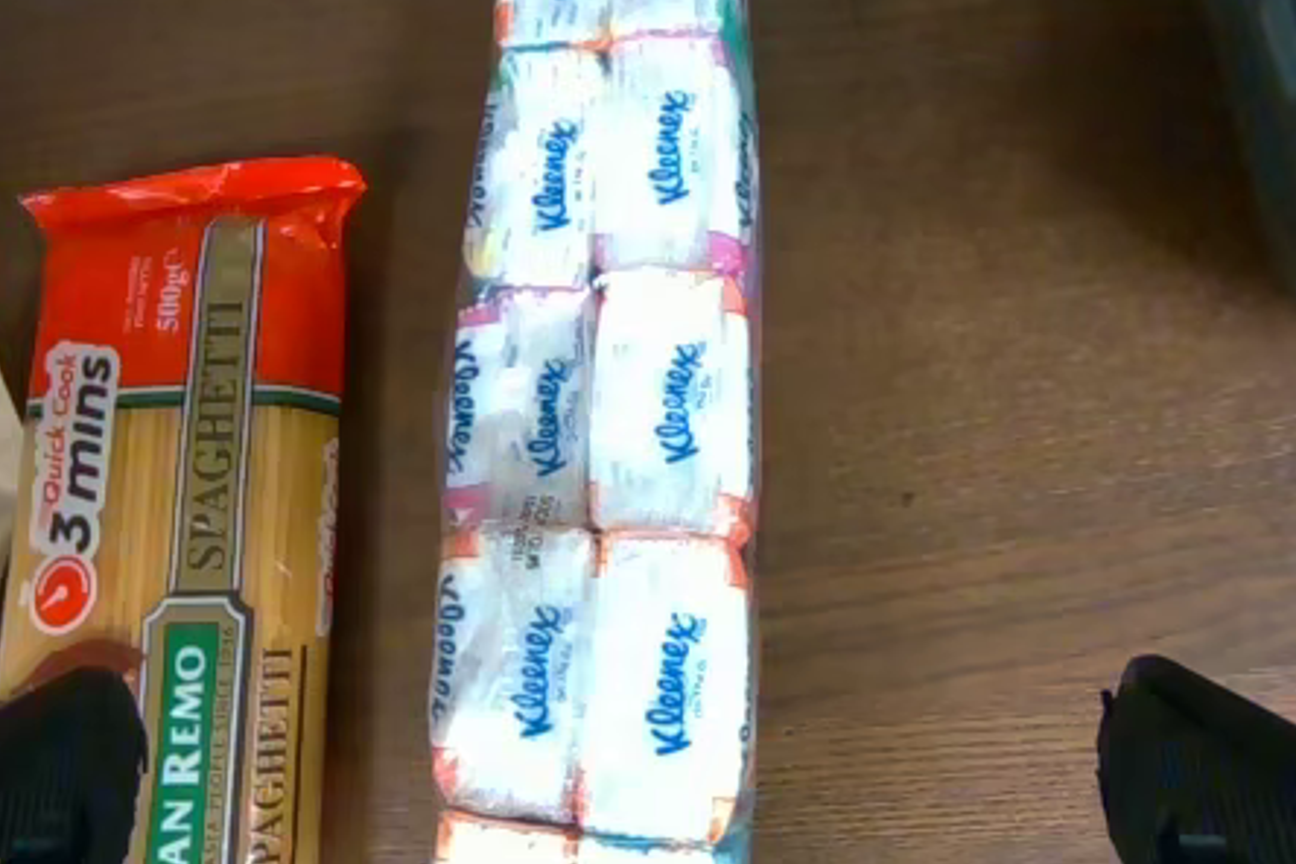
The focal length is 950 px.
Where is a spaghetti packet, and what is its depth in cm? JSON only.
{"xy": [185, 383], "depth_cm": 23.9}
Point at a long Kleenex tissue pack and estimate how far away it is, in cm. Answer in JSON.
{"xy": [594, 687], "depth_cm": 17.2}
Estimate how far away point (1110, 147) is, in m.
0.255
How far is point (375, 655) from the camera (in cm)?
25.0
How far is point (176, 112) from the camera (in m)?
0.303
